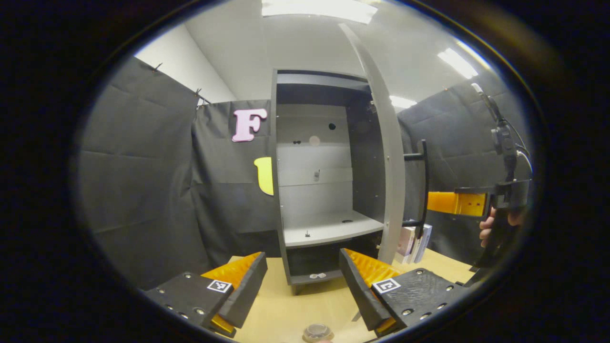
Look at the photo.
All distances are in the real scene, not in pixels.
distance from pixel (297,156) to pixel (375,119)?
The distance is about 37.1 centimeters.
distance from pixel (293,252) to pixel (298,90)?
The distance is about 79.8 centimeters.
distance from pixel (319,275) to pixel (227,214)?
The distance is about 75.9 centimeters.
